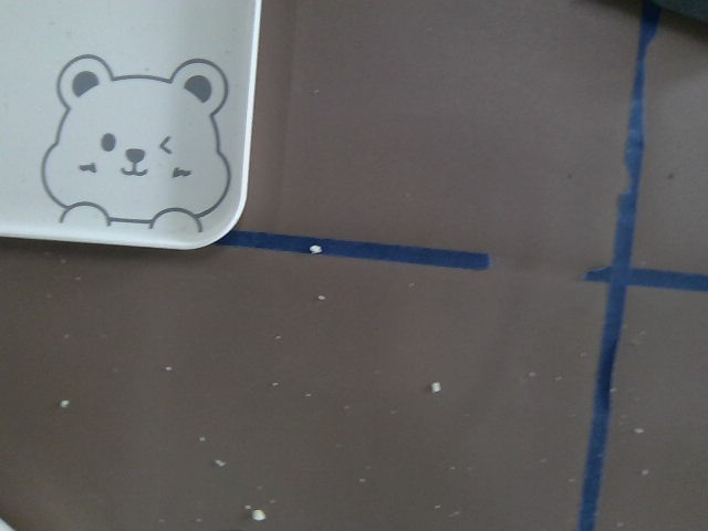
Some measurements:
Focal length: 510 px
Input: Estimate the camera's range to point (x=392, y=318).
Output: 11.7 in
Input: Estimate the camera's range to point (x=310, y=80).
Output: 11.8 in
Input: How far back from the lens is point (x=408, y=254)?
Output: 11.7 in
Input: Point (x=145, y=54) is how far from the camera?
Output: 12.0 in
